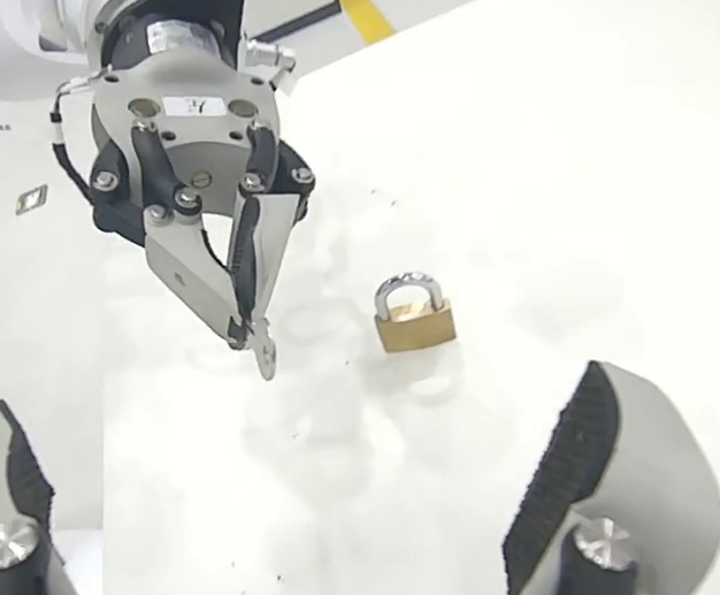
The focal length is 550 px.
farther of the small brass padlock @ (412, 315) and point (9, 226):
point (9, 226)
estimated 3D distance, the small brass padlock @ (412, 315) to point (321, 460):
0.101 m
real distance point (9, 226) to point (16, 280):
0.342 m
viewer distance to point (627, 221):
0.379 m
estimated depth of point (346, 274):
0.406 m
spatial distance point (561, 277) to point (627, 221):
0.059 m
